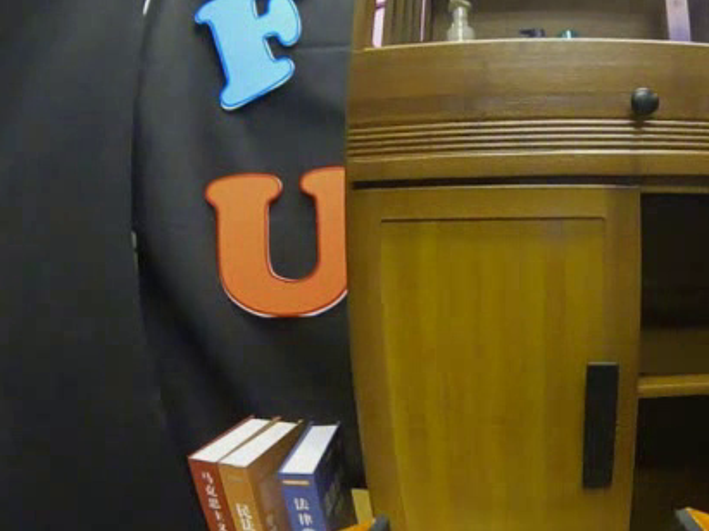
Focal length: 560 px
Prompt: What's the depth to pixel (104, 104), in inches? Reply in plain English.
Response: Maybe 36.2 inches.

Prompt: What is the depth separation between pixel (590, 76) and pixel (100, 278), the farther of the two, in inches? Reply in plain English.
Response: That's about 19.1 inches.

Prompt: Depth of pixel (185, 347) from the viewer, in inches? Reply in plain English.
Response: It's about 41.8 inches away.

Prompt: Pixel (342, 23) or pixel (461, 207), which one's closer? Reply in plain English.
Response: Pixel (461, 207) is the nearer one.

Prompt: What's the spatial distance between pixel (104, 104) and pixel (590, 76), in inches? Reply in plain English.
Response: It's about 33.5 inches.

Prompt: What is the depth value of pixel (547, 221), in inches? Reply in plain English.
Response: Around 18.1 inches.

